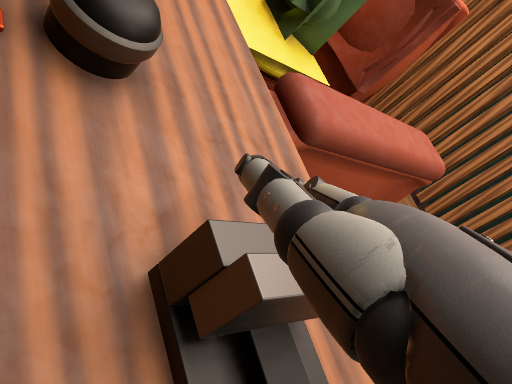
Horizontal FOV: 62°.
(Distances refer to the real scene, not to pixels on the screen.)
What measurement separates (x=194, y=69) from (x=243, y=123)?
105 mm

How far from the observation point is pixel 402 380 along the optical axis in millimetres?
70

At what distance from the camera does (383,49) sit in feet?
6.159

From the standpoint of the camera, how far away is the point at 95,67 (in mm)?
463

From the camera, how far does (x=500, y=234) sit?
2.968m

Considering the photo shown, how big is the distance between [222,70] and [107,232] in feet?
1.285

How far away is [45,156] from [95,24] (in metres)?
0.148

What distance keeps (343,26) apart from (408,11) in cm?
31.7

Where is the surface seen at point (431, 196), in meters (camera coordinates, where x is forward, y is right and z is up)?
(3.331, 1.361, -0.035)

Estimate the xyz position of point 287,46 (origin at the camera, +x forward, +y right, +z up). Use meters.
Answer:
(1.642, 0.120, 0.556)

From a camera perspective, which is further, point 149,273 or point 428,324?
point 149,273

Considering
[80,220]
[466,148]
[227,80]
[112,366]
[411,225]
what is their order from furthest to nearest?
[466,148], [227,80], [80,220], [112,366], [411,225]

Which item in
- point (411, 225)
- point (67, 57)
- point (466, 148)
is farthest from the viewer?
point (466, 148)

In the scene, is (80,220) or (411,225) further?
(80,220)

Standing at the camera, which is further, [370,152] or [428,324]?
[370,152]

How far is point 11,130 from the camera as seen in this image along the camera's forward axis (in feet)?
1.188

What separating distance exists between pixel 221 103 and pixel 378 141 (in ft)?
1.703

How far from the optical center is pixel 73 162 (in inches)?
15.20

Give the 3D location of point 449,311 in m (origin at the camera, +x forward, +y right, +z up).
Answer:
(0.064, 0.029, -0.018)

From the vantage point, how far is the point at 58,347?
0.291 m

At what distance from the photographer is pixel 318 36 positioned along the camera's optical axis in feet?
5.672

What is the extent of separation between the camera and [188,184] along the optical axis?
1.551ft

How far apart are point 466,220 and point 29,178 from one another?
337.2cm
